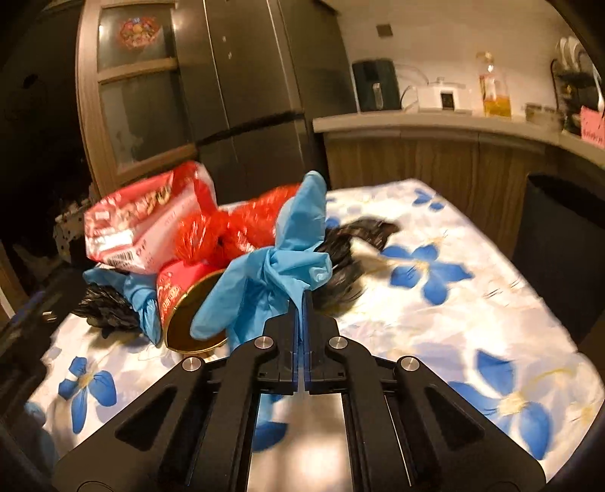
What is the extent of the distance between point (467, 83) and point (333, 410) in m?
1.442

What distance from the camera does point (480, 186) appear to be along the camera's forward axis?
0.614 meters

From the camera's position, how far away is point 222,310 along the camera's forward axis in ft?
0.397

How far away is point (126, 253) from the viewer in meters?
0.181

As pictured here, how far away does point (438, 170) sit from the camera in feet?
2.254

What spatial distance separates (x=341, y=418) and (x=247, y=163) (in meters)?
1.037

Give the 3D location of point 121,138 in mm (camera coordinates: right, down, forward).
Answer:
(-940, -539, 855)

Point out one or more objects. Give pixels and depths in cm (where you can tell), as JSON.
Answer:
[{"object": "crumpled blue glove", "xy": [287, 261], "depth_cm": 12.6}, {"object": "dark trash bin", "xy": [559, 242]}]

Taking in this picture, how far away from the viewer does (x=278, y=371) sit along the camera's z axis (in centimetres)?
7.0

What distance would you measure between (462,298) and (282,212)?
0.547ft

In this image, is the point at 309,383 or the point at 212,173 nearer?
the point at 309,383

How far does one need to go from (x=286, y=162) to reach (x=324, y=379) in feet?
2.937

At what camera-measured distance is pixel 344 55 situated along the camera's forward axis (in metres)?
1.015

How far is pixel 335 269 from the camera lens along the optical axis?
0.178 meters

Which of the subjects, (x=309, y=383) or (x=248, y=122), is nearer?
(x=309, y=383)

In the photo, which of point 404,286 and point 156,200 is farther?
point 156,200

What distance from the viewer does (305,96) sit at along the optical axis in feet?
2.592

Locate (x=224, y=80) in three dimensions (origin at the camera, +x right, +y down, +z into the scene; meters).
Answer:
(-0.338, -0.717, 0.812)
